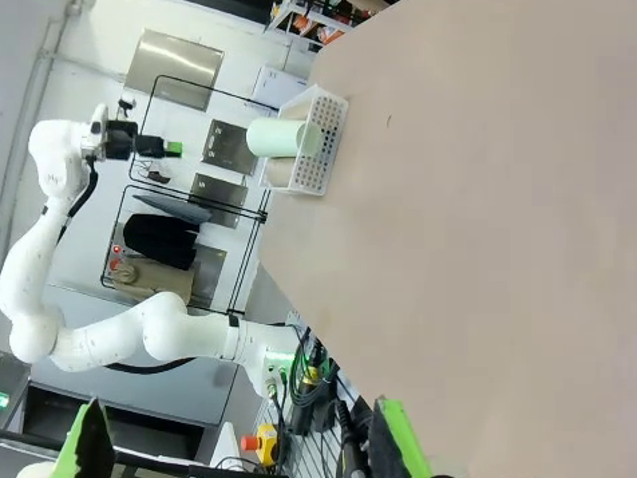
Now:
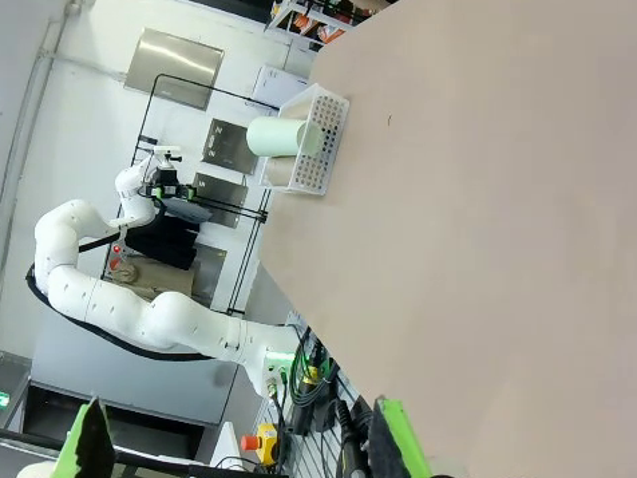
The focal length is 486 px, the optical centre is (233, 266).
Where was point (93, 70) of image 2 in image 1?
[92, 70]
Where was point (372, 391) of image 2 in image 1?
[372, 392]
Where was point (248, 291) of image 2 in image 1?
[248, 291]
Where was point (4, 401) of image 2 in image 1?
[4, 401]
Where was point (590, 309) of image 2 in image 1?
[589, 309]
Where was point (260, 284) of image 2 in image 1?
[260, 284]
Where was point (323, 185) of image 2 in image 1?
[322, 185]
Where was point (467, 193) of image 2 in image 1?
[466, 194]
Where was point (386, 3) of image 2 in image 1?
[385, 4]
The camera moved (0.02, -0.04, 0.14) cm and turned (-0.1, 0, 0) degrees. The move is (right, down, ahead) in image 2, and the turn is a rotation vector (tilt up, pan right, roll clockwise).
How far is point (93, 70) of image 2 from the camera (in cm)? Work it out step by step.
Match in image 1: (92, 70)
Lens distortion: too large to triangulate
Depth by eye: about 397.2 cm
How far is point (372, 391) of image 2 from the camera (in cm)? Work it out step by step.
Match in image 1: (372, 392)
Lens distortion: too large to triangulate
Depth by eye: about 55.1 cm
